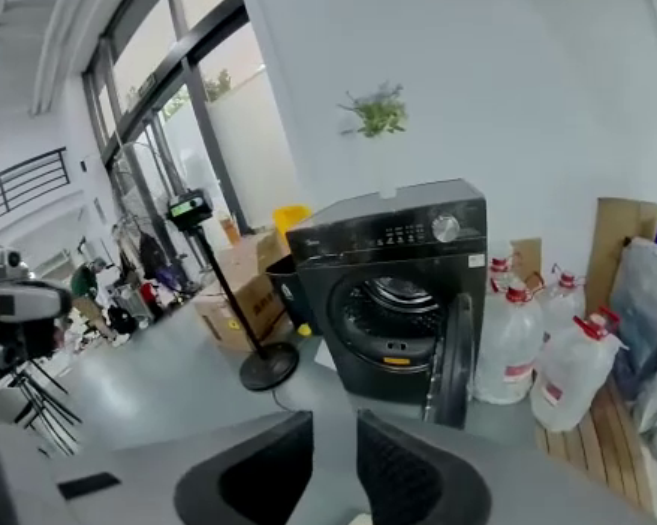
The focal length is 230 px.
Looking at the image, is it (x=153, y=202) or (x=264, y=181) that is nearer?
(x=264, y=181)

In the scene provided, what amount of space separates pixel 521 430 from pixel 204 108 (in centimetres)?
304.8

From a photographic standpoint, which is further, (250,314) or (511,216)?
(250,314)

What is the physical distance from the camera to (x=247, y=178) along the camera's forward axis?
1918 millimetres

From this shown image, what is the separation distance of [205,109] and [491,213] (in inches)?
93.16

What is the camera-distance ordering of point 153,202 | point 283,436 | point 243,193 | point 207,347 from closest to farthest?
point 283,436
point 207,347
point 243,193
point 153,202

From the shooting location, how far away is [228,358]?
1.56m

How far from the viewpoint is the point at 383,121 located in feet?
2.20

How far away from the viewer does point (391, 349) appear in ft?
2.66

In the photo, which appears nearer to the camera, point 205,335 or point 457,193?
point 457,193

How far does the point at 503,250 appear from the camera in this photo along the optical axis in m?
0.92

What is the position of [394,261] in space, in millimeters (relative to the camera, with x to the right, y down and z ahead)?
(180, -7, 611)

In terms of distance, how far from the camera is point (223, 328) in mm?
1523

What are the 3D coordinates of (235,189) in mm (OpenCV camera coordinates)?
(-852, -697, 2027)

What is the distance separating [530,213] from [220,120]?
2.36 meters

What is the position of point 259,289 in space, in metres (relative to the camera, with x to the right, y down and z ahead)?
(-0.509, 0.190, 1.626)

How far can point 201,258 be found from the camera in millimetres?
2624

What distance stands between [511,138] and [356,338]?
1207mm

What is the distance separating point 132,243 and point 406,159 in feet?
10.91

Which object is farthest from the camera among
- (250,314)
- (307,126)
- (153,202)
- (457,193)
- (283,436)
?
(153,202)

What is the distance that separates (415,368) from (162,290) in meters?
3.26

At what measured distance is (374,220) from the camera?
588mm

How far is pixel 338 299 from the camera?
30.90 inches
